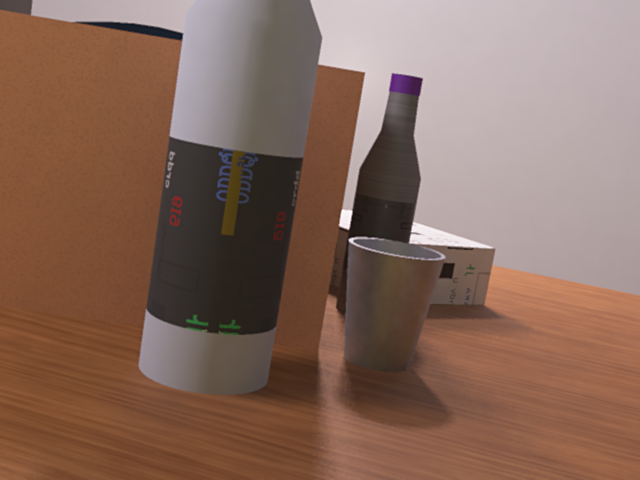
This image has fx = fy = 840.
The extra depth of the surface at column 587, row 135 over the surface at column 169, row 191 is 355.1 centimeters.
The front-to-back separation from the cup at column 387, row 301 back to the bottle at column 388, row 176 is 15.0 centimeters.
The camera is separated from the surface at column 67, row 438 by 43.4 centimeters.
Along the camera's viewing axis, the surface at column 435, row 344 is 74.5 centimeters out.
